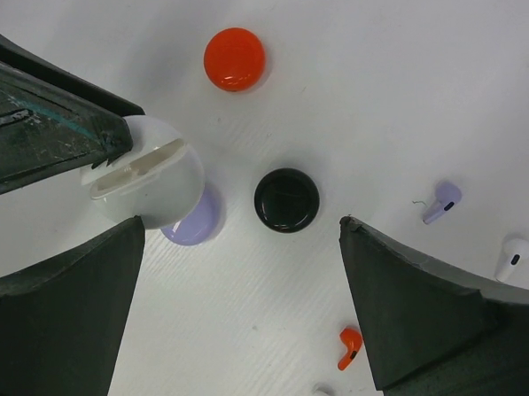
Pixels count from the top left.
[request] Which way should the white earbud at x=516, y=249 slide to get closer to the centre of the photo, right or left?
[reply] Left
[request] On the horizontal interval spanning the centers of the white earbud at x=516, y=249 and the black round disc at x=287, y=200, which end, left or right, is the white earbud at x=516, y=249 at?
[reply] Right
